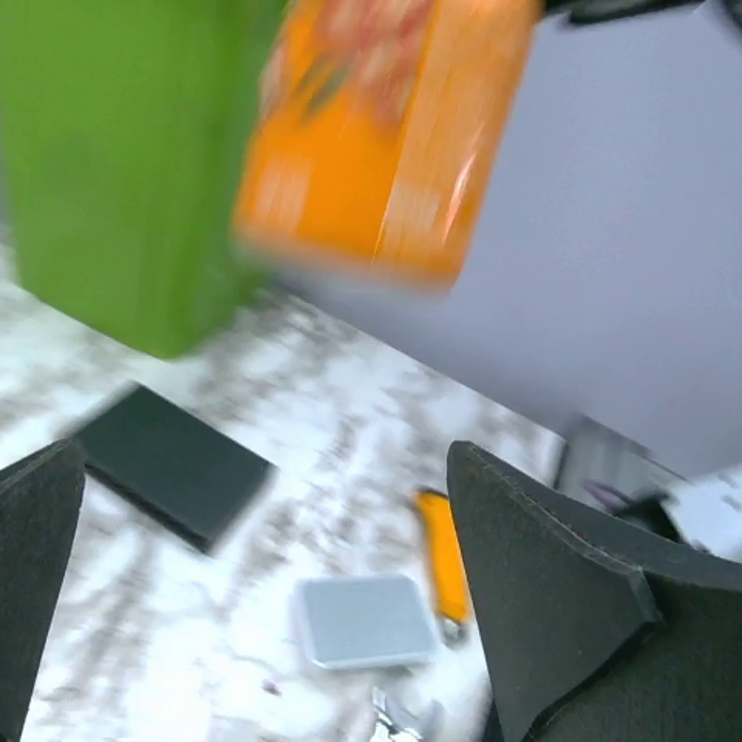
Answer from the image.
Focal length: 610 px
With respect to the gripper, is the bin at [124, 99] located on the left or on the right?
left

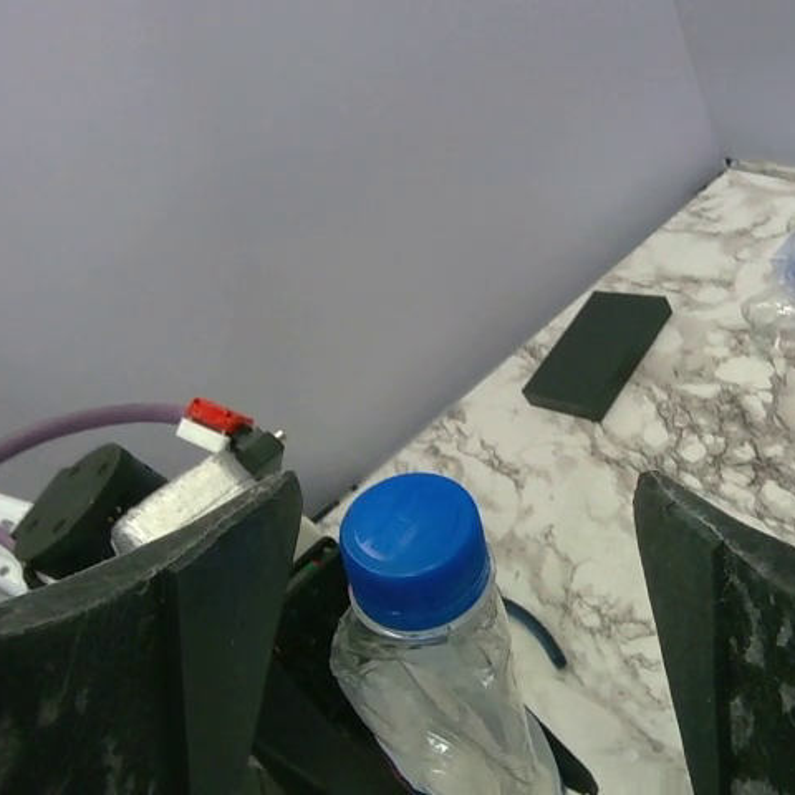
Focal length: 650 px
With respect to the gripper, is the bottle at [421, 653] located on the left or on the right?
left

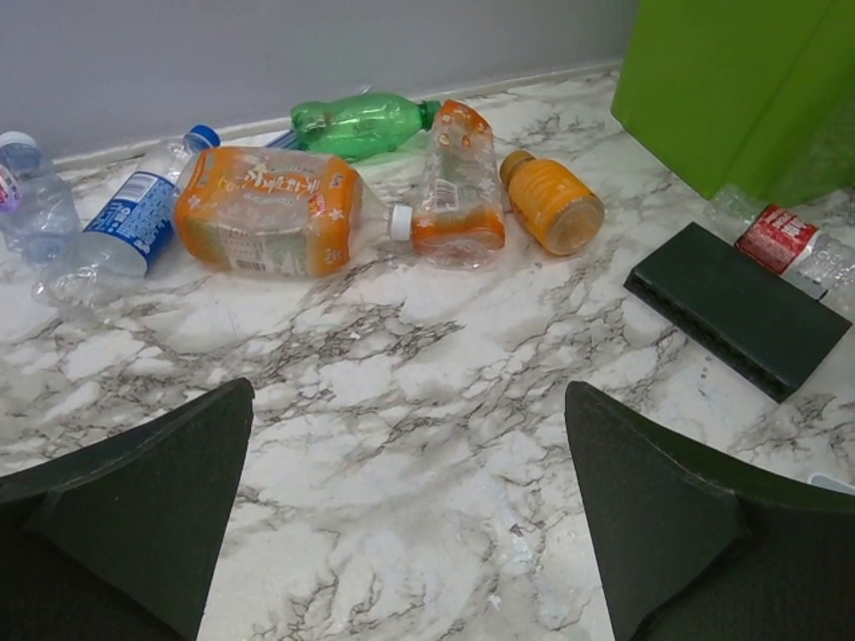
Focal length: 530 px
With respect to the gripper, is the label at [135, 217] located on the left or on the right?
left

